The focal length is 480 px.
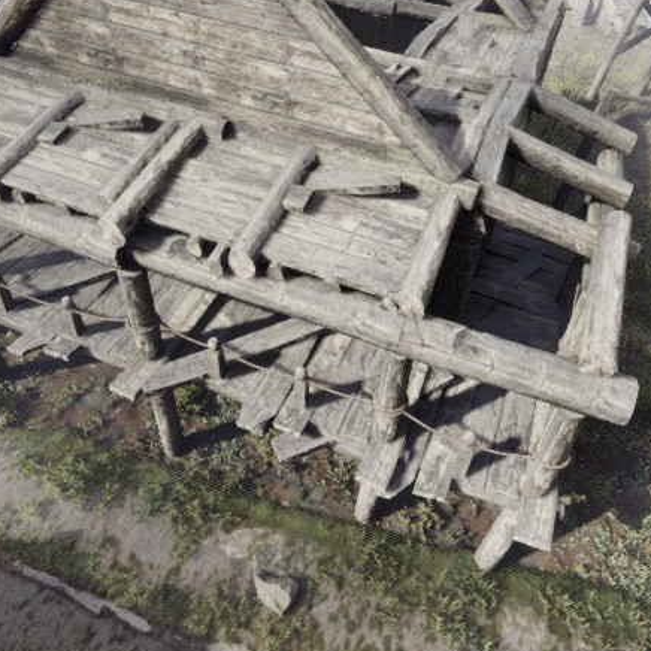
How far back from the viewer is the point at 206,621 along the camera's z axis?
25.9ft

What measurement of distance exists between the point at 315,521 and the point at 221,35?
8.29 metres

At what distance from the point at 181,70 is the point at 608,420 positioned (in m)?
7.87

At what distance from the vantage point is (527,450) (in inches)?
294

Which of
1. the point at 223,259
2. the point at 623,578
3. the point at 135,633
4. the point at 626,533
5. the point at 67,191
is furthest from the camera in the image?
the point at 626,533

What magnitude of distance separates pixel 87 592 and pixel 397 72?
11445mm

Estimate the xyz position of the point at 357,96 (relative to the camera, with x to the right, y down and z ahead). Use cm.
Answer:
(47, -312, 684)

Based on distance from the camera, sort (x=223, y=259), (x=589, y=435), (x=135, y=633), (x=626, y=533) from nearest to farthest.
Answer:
(x=223, y=259) < (x=135, y=633) < (x=626, y=533) < (x=589, y=435)

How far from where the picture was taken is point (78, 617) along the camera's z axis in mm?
7943

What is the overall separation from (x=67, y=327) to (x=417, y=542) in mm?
7543

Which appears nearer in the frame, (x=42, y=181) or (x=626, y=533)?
(x=42, y=181)

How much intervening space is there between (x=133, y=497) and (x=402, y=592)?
5.44m

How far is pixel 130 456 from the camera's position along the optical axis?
10158 millimetres

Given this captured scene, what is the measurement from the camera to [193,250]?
6.83m

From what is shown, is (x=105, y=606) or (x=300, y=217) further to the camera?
(x=105, y=606)

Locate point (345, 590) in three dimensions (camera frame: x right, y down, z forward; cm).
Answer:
(38, 479, 824)

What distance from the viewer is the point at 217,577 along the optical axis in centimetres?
839

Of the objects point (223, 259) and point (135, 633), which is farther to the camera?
point (135, 633)

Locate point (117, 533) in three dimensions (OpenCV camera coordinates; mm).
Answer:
(-3880, 3935, 8891)

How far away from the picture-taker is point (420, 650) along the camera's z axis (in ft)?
24.9

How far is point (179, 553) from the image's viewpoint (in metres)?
8.60

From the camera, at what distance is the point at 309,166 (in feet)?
24.2

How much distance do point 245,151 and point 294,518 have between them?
6.70 metres
